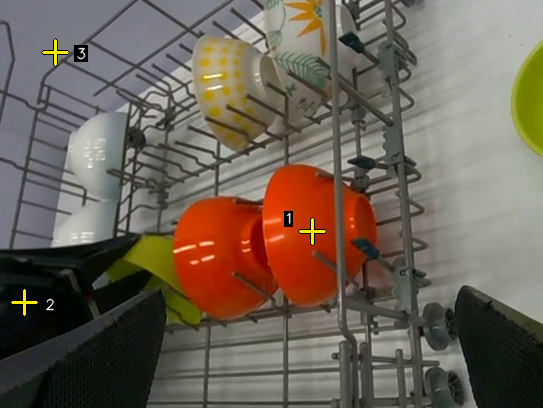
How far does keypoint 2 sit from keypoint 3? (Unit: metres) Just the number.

0.526

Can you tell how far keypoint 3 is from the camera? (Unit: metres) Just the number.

0.795

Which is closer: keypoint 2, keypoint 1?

keypoint 1

